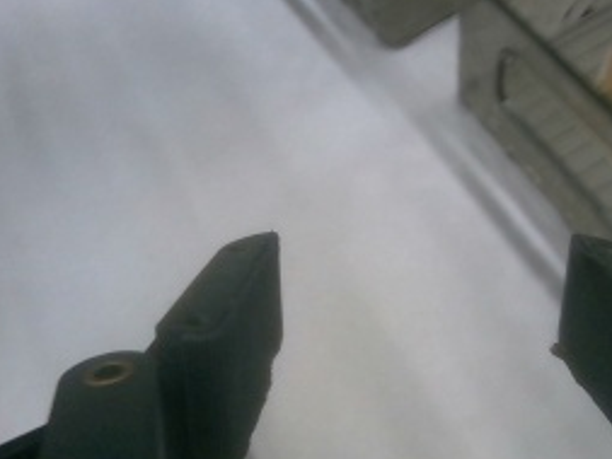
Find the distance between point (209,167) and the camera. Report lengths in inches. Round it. 10in.
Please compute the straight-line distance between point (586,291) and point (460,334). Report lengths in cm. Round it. 12cm.
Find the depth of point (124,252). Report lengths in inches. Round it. 10in.
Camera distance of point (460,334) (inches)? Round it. 8in.
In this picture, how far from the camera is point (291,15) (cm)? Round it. 29cm.
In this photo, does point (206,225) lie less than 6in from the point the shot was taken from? No.
